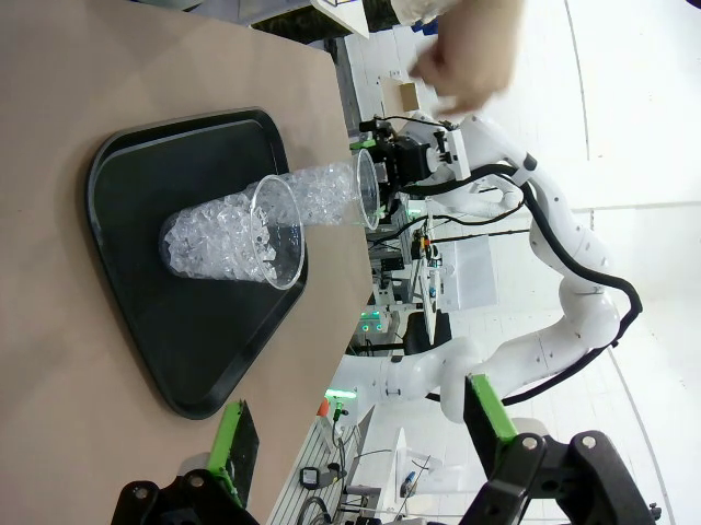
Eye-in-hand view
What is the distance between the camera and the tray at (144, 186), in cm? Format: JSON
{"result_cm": 29.6}

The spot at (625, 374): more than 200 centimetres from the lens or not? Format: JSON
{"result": true}

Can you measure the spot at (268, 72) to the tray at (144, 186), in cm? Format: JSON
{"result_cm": 31.5}

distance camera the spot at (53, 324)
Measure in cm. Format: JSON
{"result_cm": 21.0}

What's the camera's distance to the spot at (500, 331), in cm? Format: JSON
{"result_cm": 430.7}

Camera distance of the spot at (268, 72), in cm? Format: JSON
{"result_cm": 51.0}

